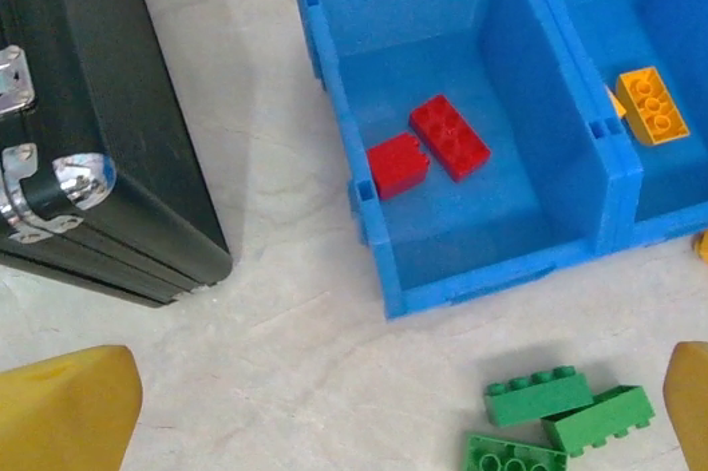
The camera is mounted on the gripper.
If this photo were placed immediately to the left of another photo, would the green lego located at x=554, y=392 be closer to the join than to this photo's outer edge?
yes
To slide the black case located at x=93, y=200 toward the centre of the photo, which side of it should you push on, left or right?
left
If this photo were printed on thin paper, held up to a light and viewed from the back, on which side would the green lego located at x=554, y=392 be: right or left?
left
